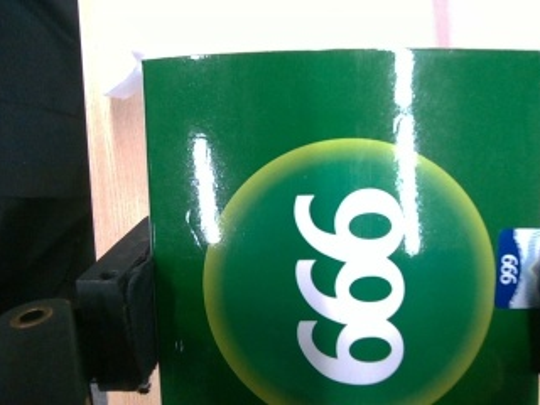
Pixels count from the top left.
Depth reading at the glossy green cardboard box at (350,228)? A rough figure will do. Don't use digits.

Seven centimetres

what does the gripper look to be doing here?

It seems to be gripping or lining up to grip a box on a table.

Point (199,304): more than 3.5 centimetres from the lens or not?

Yep

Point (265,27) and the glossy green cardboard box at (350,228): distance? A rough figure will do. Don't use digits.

Twenty-two centimetres

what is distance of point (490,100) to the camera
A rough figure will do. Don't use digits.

Six centimetres

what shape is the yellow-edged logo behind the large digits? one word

Circle

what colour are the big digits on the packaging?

The big digits are white.

